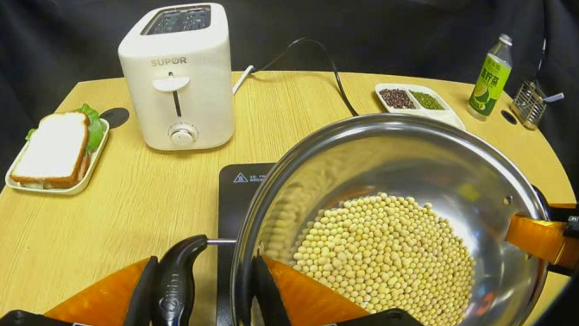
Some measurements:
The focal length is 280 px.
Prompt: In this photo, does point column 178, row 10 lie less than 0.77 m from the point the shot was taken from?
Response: Yes.

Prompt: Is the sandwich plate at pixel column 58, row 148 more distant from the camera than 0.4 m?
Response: No.

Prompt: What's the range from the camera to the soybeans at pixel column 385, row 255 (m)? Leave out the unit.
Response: 0.207

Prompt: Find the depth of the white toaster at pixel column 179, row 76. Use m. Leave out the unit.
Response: 0.241

